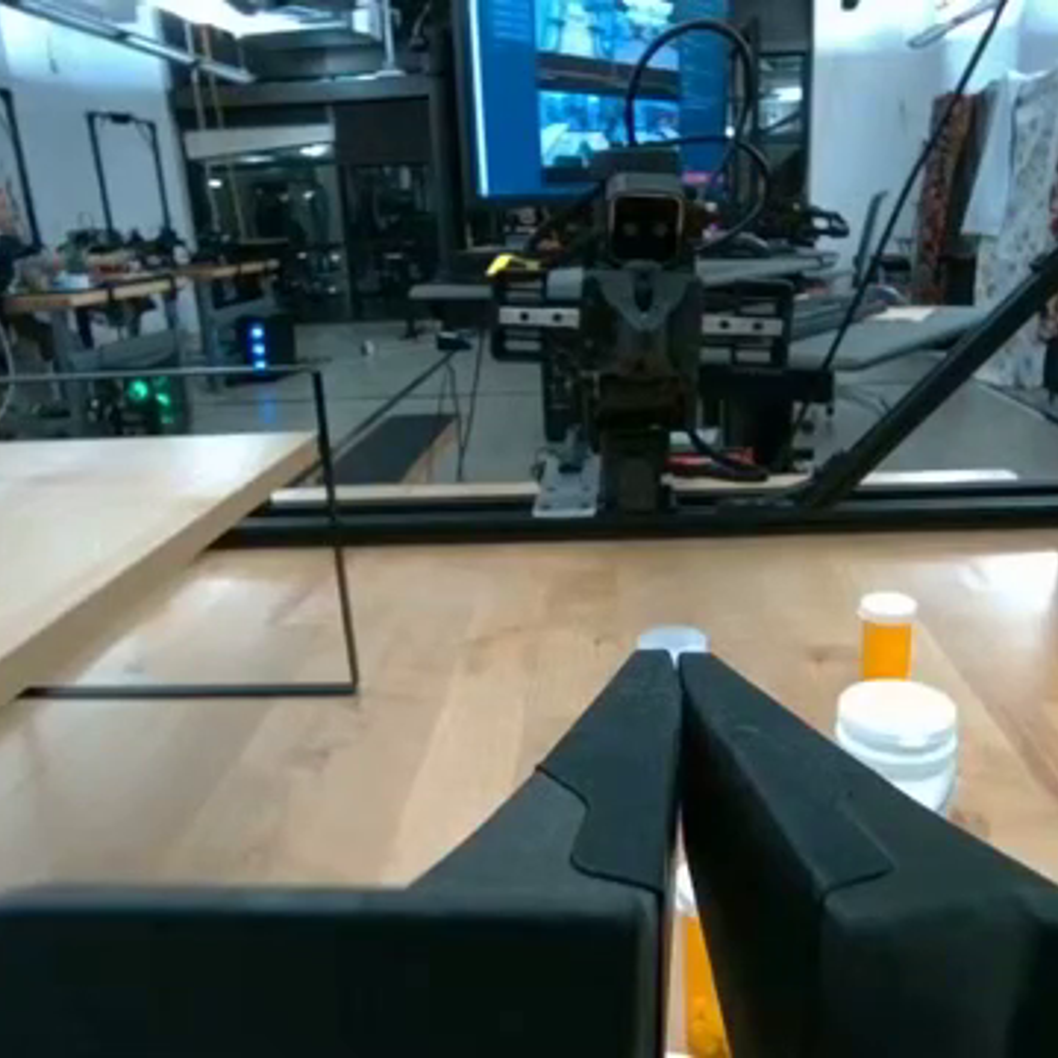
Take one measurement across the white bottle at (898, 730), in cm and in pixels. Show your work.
Real size ~ 4.1 cm
Edge pixels: (838, 701), (957, 760)
Size in the image = sqrt((957 - 838)**2 + (760 - 701)**2) = 133 px
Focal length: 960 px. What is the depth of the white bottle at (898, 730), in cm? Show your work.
Distance from the camera = focal length * real size / size in the image = 960 * 4.1 / 133 = 29.6 cm
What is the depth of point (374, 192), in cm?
456.9
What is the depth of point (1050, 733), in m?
0.451
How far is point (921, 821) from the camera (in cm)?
6.6
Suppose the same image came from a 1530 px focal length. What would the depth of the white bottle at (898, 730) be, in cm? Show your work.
Distance from the camera = focal length * real size / size in the image = 1530 * 4.1 / 133 = 47.2 cm
